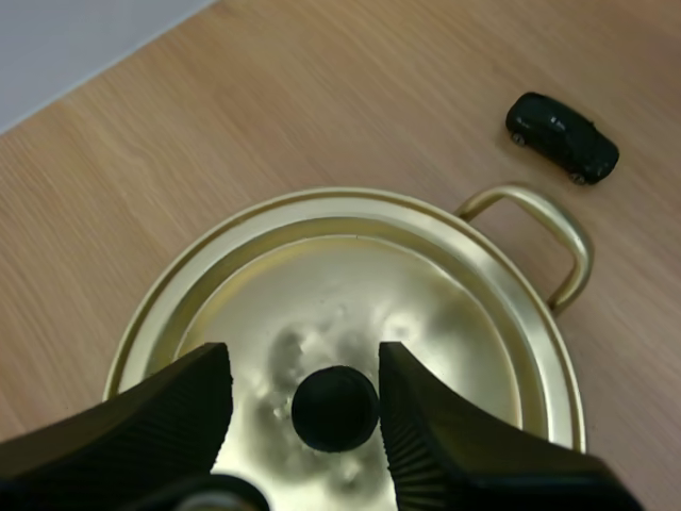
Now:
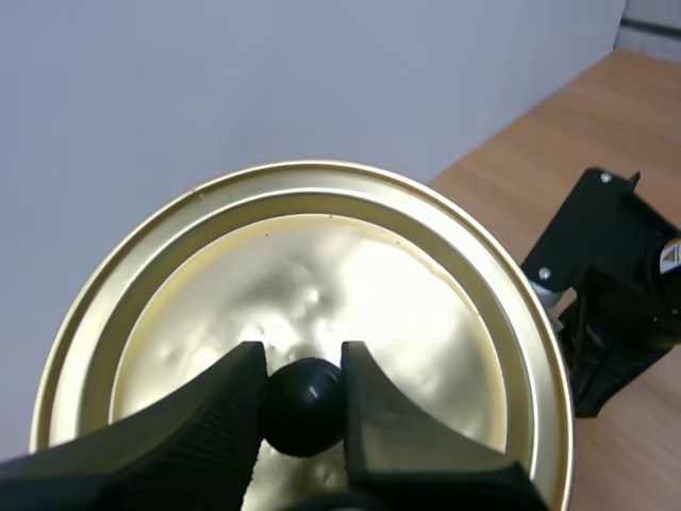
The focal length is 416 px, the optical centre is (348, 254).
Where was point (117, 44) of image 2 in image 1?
out of view
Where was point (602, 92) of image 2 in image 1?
out of view
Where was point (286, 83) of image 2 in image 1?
out of view
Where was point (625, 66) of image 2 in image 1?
out of view
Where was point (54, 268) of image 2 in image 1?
out of view
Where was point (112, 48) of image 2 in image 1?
out of view
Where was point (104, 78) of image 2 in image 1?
out of view
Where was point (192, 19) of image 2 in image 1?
out of view
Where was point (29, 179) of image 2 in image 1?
out of view
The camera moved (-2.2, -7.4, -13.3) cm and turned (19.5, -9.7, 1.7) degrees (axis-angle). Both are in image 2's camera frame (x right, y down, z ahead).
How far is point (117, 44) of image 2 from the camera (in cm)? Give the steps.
In image 1: out of view, so can't triangulate
Depth ≈ 25.5 cm
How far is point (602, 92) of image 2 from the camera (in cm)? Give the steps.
In image 1: out of view, so can't triangulate
Depth ≈ 57.4 cm
